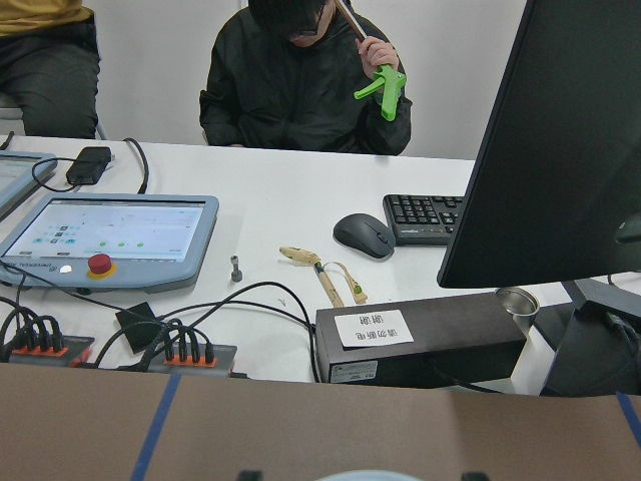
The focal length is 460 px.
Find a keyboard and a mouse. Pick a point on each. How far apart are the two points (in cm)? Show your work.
Keyboard: pixel (419, 219), depth ≈ 79.3 cm
Mouse: pixel (364, 232), depth ≈ 73.9 cm
Gap in the image plane ≈ 10.2 cm
Depth gap = 79.3 - 73.9 = 5.4 cm
Straight-line distance = √(gap in the image plane² + depth gap²) = √(10.2² + 5.4²) = 11.5 cm
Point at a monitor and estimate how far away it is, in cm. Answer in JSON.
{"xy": [551, 214], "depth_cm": 43.0}
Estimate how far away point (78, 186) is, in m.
0.869
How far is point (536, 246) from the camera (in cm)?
45.5
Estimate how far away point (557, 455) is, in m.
0.369
